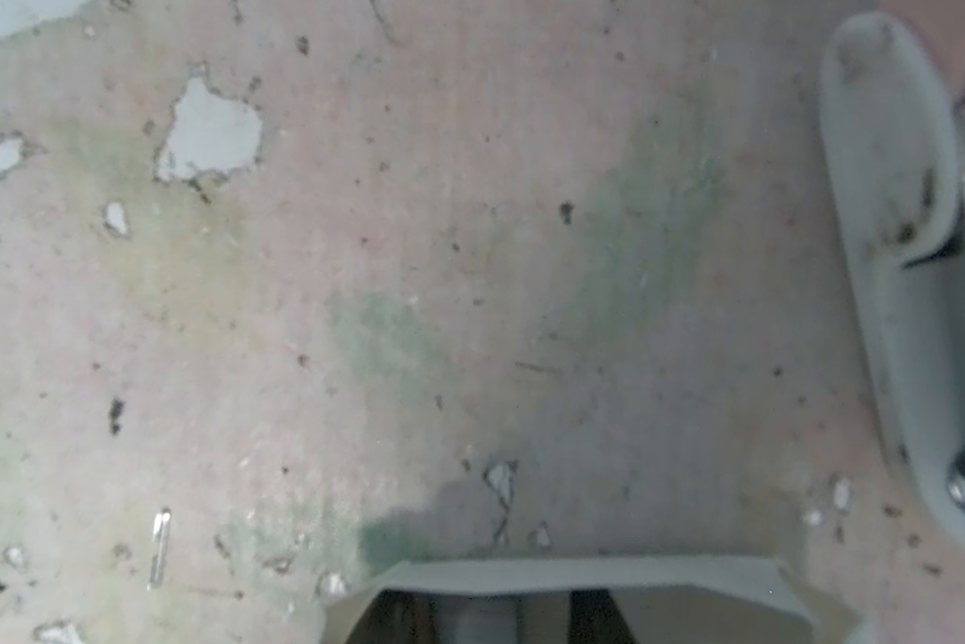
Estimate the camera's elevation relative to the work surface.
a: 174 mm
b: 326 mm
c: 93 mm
c: 93 mm
